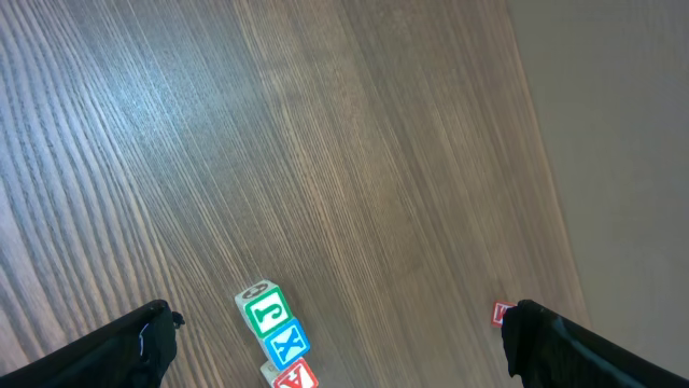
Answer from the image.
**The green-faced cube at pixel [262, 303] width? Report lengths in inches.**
1.3 inches

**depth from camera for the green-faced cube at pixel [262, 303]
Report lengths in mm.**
258 millimeters

